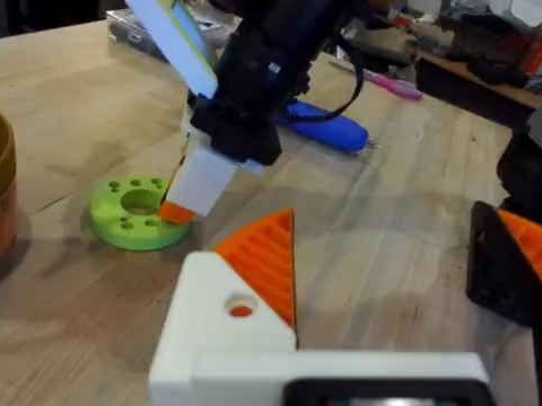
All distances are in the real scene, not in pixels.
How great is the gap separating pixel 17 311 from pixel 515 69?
2114mm

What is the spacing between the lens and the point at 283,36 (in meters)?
0.261

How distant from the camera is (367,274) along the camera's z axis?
406mm

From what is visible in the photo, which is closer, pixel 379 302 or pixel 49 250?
pixel 49 250

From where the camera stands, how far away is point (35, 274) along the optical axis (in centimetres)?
32.2

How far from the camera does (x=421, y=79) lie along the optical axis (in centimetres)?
176.8

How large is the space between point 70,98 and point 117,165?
0.494 feet

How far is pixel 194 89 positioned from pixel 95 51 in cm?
46.9

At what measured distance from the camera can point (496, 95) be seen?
1773mm

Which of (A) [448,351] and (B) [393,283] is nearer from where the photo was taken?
(A) [448,351]

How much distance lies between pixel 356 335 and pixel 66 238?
258 millimetres

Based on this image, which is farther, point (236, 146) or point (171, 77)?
point (171, 77)

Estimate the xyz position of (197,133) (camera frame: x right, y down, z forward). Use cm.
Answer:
(-5.2, -4.9, 29.3)

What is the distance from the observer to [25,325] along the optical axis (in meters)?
0.289

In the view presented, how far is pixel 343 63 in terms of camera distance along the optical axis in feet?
3.000

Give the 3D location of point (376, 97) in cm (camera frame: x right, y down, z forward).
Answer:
(21.0, -20.9, 80.7)

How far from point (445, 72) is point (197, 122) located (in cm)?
182.3

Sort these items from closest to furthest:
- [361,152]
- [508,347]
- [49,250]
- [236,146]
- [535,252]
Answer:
[535,252] → [236,146] → [49,250] → [508,347] → [361,152]

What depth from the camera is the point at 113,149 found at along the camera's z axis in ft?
1.541

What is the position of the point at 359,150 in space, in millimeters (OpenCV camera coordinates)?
(128, -75, 584)

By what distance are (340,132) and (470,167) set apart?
0.820 ft

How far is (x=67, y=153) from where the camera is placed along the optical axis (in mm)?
443

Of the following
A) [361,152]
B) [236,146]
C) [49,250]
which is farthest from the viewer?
[361,152]
